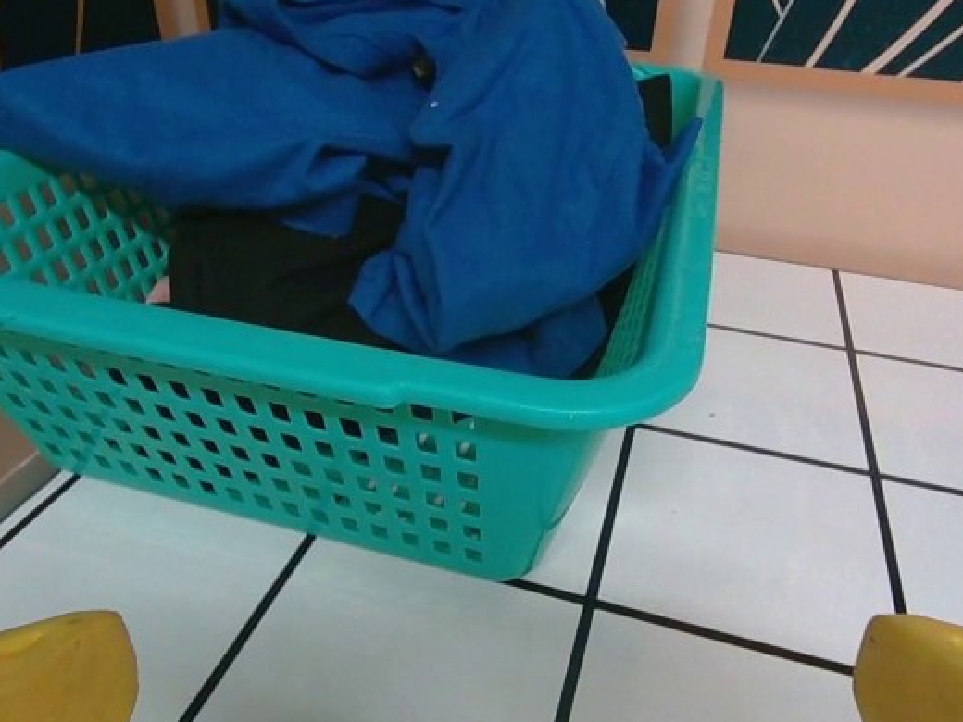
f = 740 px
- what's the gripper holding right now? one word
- Nothing
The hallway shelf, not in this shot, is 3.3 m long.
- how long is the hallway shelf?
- 3.3 m
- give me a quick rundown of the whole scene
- A teal plastic laundry basket with blue and black fabric piled in it sits on a white tiled floor. Behind it is a pale peach wall with dark framed panels along the top. Two yellow gripper fingertips show at the bottom corners.
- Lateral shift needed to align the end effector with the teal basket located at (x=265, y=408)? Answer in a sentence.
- For the fingers to line up with the teal basket located at (x=265, y=408), the hand should shift 6 cm to the left.
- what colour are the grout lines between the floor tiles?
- Black
